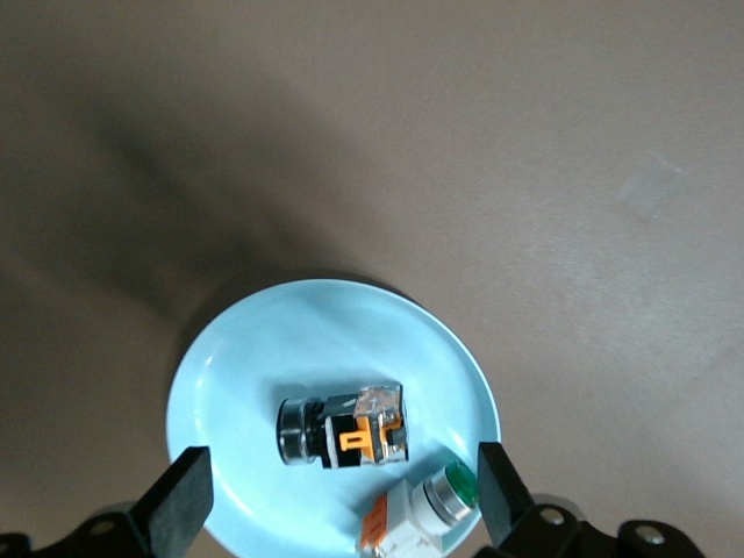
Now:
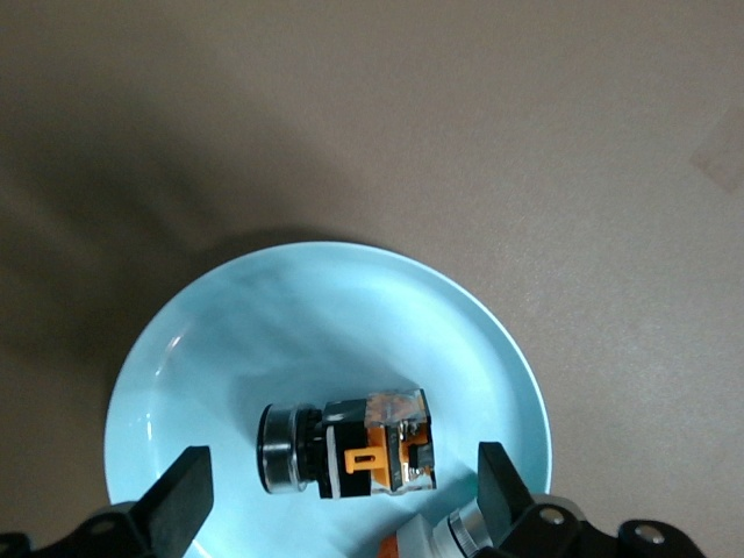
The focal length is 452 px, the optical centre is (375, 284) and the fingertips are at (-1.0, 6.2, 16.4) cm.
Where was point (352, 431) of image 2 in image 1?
[344, 420]
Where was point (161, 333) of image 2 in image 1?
[202, 348]
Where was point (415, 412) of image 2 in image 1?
[392, 405]
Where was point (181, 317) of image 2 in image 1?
[217, 336]
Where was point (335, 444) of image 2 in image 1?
[332, 430]
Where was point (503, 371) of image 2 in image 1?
[464, 369]
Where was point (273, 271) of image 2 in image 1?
[286, 299]
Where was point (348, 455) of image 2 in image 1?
[342, 437]
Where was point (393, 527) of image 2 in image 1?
[385, 488]
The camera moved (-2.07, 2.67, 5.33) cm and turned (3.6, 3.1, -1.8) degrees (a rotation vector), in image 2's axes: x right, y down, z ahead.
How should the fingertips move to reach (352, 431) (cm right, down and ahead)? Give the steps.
Same point in image 1: (344, 420)
Lens distortion: small
Corrected for the turn = (344, 420) rotated by (-3.6, -3.1, 1.8) degrees = (314, 451)
Disparity in x = 314 - 352 = -38 px
Pixels from centre = 314 - 375 = -61 px
Depth = (focal length × move right - pixels from centre × move ahead) / disparity = (452 × (-2.07) - (-61) × 5.33) / (-38) = (-935.64 - (-325.13)) / (-38) = -610.51 / (-38) = 16.1 cm
Right of the camera = (x - centre x) × depth / focal length = (352 - 375) × 16.1 / 452 = -0.8 cm
Down from the camera = (y - centre y) × depth / focal length = (431 - 284) × 16.1 / 452 = 5.2 cm
From the fingertips = (right, down, depth) - fingertips = (-0.8, 5.2, 16.1) - (-1.0, 6.2, 16.4) = (0.2, -1.0, -0.3) cm
Between the fingers? yes
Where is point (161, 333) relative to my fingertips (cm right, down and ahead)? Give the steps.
Same point in image 1: (202, 348)
Lens distortion: small
Corrected for the turn = (202, 348) rotated by (-3.6, -3.1, 1.8) degrees = (169, 373)
Disparity in y = 373 - 333 = 40 px
Pixels from centre = 373 - 284 = 89 px
Depth = (focal length × move down - pixels from centre × move ahead) / disparity = (452 × 2.67 - 89 × 5.33) / 40 = (1206.84 - 474.37) / 40 = 732.47 / 40 = 18.3 cm
Right of the camera = (x - centre x) × depth / focal length = (161 - 375) × 18.3 / 452 = -8.7 cm
Down from the camera = (y - centre y) × depth / focal length = (333 - 284) × 18.3 / 452 = 2.0 cm
From the fingertips = (right, down, depth) - fingertips = (-8.7, 2.0, 18.3) - (-1.0, 6.2, 16.4) = (-7.7, -4.2, 1.9) cm
Between the fingers? no
